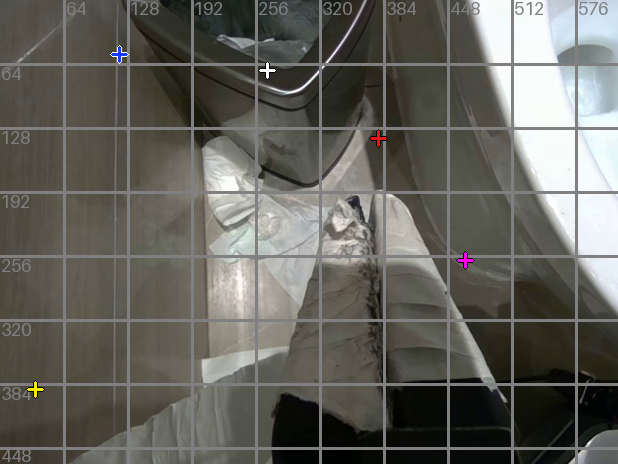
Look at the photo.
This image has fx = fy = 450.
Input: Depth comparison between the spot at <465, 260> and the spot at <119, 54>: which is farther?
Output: That's the spot at <465, 260>.
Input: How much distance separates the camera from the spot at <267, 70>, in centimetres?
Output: Estimated at 44.8 cm.
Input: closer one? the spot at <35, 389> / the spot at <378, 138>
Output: The closer one is the spot at <35, 389>.
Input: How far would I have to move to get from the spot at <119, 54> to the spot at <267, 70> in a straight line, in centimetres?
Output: Approximately 16.5 cm.
